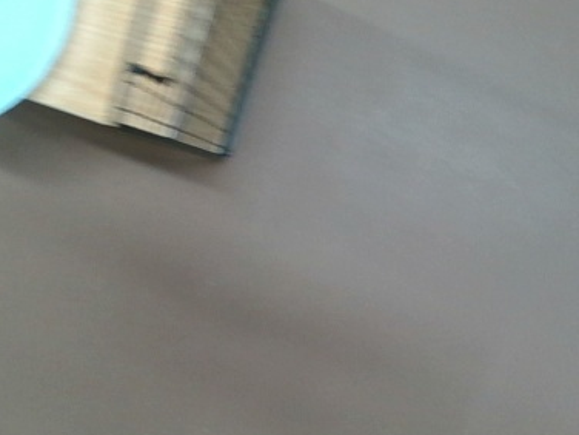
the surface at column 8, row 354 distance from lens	56.3cm
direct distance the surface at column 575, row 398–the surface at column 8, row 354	52.3cm
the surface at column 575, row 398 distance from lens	50.4cm
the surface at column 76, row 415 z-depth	55.7cm
